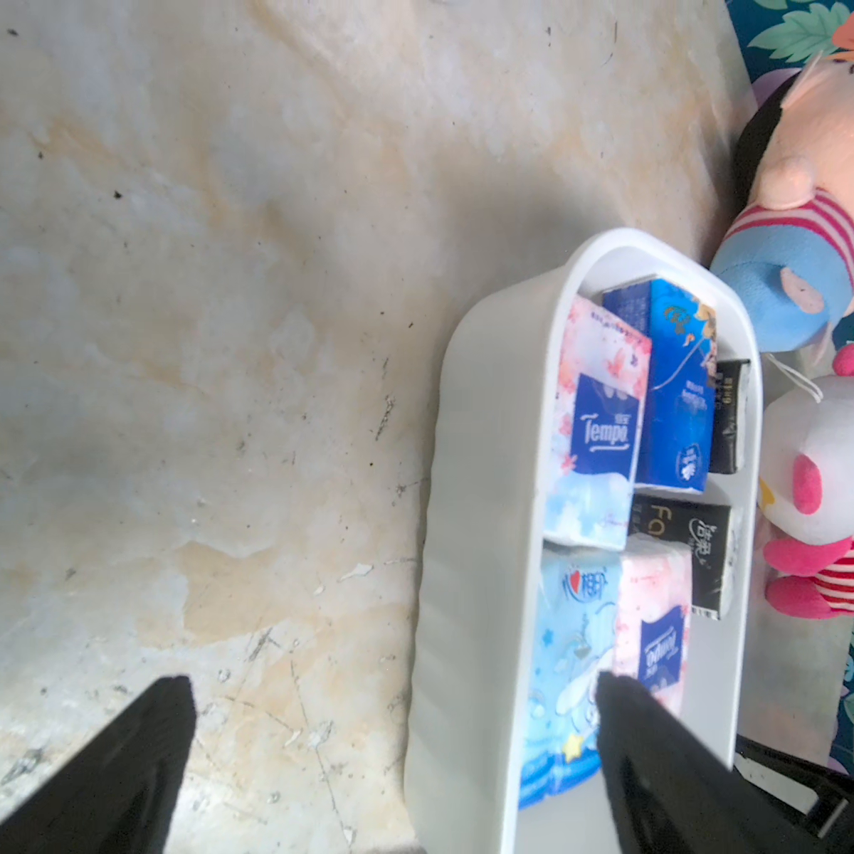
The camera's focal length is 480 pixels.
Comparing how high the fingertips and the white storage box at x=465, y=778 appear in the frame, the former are higher.
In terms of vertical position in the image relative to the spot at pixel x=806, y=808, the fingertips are further up.
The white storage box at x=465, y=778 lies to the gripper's right.
